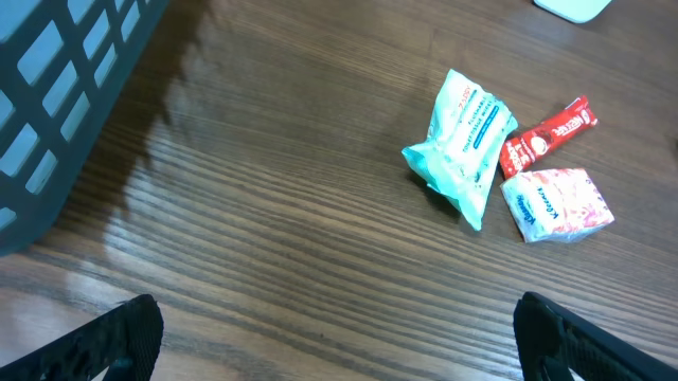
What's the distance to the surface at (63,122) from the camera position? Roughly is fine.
17cm
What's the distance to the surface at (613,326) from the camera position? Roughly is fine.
27cm
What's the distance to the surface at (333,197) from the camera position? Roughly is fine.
26cm
